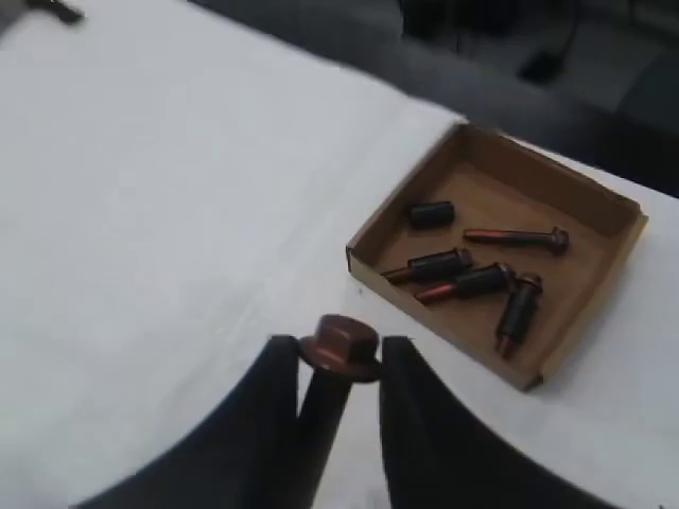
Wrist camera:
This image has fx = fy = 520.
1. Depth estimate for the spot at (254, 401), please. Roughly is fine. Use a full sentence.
The distance between the lens and the spot at (254, 401) is 9 cm.
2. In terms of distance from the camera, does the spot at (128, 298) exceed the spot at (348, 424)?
Yep
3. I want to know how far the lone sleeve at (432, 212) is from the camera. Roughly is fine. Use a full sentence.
Relative to the camera, the lone sleeve at (432, 212) sits at a depth of 40 cm.
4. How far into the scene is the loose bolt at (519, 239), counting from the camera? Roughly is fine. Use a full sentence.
Measured from the camera, the loose bolt at (519, 239) is 39 cm away.
